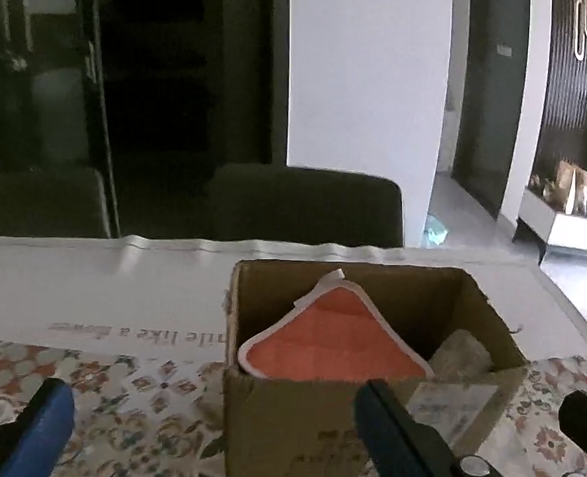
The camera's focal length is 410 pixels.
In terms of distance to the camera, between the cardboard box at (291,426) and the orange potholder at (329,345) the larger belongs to the orange potholder.
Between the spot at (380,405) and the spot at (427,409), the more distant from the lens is the spot at (427,409).
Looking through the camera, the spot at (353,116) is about 144 centimeters away.
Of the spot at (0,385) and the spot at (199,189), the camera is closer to the spot at (0,385).
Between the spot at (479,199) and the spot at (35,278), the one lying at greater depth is the spot at (479,199).
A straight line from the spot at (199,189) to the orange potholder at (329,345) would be 145 centimeters long.
